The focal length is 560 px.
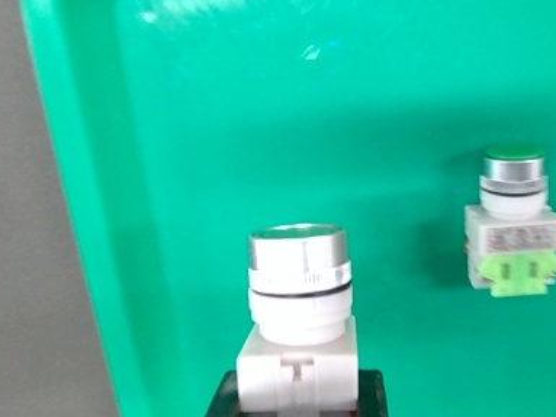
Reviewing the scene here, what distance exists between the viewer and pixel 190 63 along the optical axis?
0.821 ft

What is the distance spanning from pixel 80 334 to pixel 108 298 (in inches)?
2.09

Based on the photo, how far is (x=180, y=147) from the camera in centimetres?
26.2

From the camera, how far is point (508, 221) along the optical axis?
0.229 meters

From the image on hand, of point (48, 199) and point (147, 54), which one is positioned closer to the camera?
point (147, 54)

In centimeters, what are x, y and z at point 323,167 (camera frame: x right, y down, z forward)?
(2.1, -1.9, 25.8)

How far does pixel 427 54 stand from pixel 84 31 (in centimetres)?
14.1

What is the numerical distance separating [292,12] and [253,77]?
0.032 meters

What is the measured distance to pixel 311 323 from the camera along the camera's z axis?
0.142 metres

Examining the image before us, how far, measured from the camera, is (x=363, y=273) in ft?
0.891

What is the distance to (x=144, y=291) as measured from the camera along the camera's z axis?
27.2cm

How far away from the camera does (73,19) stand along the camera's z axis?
9.02 inches

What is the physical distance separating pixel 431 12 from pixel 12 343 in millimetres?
263

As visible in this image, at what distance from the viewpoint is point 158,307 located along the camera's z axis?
280 mm

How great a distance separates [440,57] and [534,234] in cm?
8.6

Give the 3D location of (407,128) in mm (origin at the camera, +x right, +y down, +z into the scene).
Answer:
(58, -36, 248)

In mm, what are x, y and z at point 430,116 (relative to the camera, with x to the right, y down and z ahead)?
(68, -41, 246)

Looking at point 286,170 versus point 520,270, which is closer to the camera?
point 520,270

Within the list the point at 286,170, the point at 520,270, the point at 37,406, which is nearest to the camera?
the point at 520,270

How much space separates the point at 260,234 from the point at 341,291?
0.027 metres

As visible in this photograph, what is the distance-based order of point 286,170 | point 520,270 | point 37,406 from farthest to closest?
1. point 37,406
2. point 286,170
3. point 520,270

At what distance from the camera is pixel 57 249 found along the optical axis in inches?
11.23
